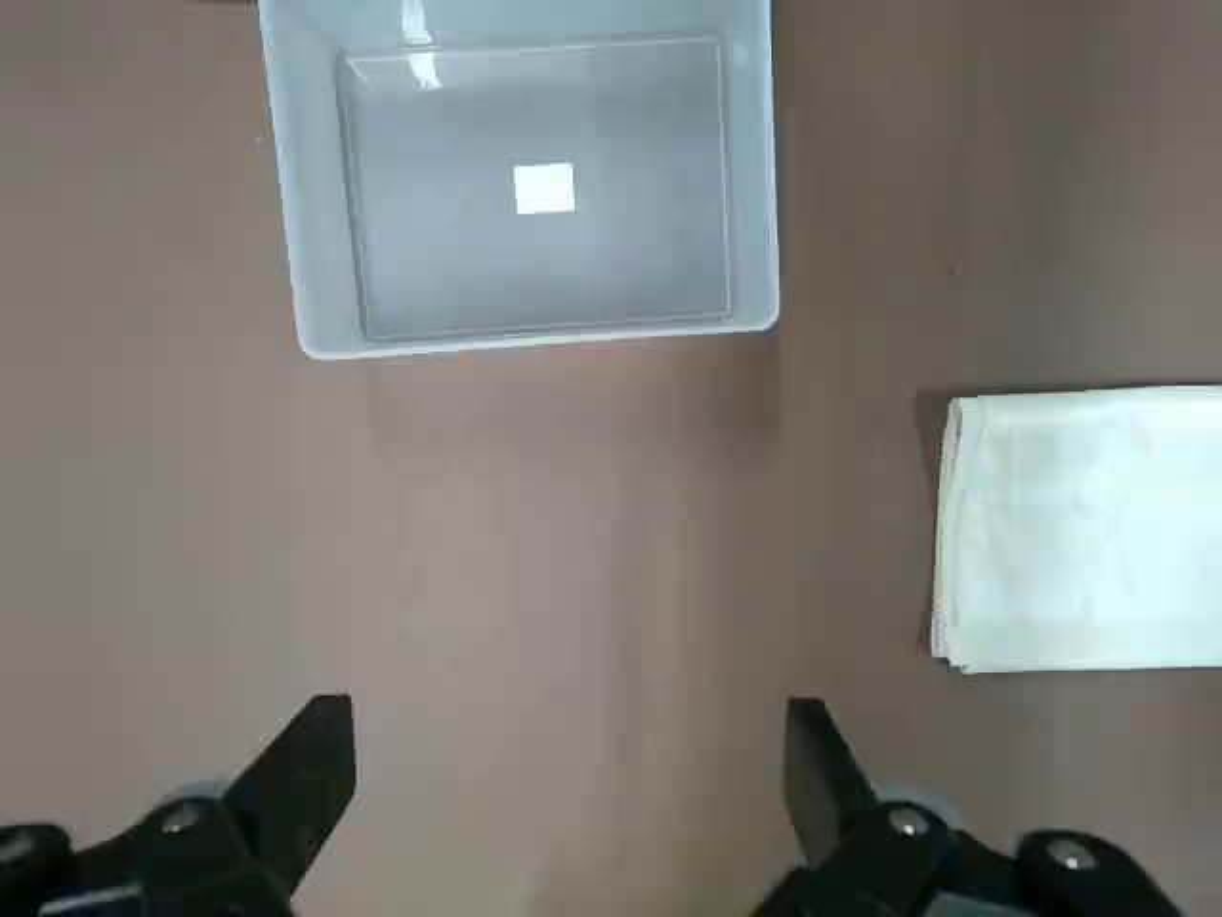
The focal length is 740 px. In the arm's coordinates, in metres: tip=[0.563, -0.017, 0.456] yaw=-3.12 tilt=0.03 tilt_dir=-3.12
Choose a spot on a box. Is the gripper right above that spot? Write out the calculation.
Box: pixel (520, 339)
Spot straight below the gripper: (594, 461)
Offset right in the picture ≈ -0.049 m
Offset up in the picture ≈ 0.094 m
Picture right, in the arm's axes = (cos(yaw), sin(yaw)) = (cos(-3.12), sin(-3.12)) = (-1.000, -0.022)
Picture up, in the arm's axes = (-sin(yaw), cos(yaw)) = (0.022, -1.000)
Move = offset right × picture right + offset up × picture up = -0.049 × (-1.000, -0.022) + 0.094 × (0.022, -1.000) = (0.051, -0.093) m
New position = tip + move = (0.563, -0.017) + (0.051, -0.093) = (0.614, -0.110) m
Distance to move = √(0.051² + (-0.093)²) = 0.106 m
Lined up (within 0.02 m)? 0.106 ≥ 0.02, so no
